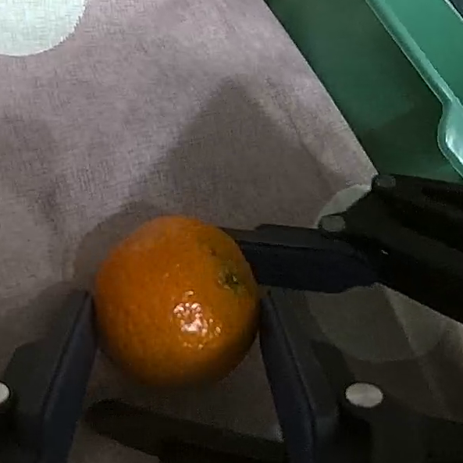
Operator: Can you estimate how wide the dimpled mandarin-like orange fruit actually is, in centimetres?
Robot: Approximately 4.0cm
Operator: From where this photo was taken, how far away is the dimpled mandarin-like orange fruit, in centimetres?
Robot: Approximately 10.4cm
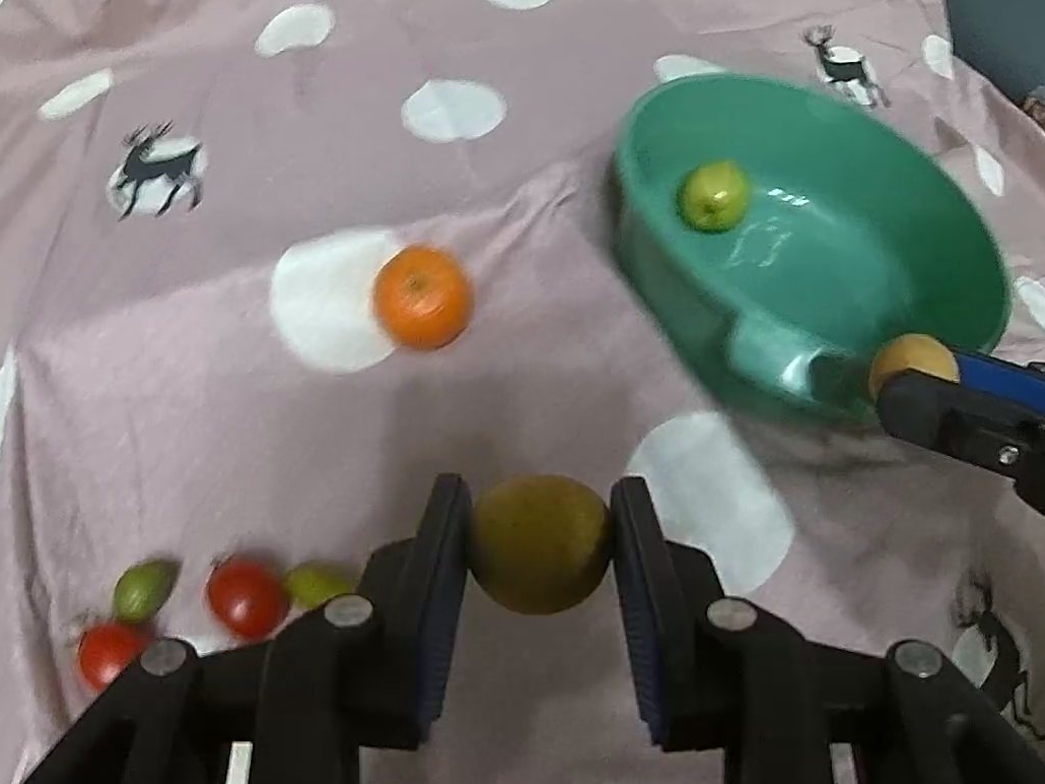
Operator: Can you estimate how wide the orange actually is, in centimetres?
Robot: Approximately 4.3cm
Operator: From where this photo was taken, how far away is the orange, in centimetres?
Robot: Approximately 25.7cm
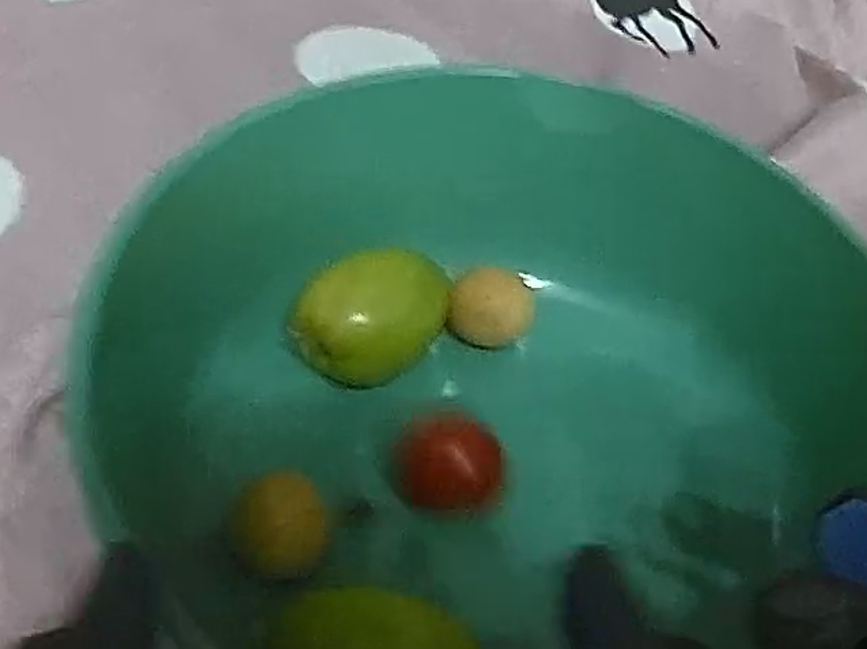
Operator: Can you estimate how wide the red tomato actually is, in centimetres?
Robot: Approximately 3.0cm
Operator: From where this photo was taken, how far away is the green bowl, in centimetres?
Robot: Approximately 20.7cm
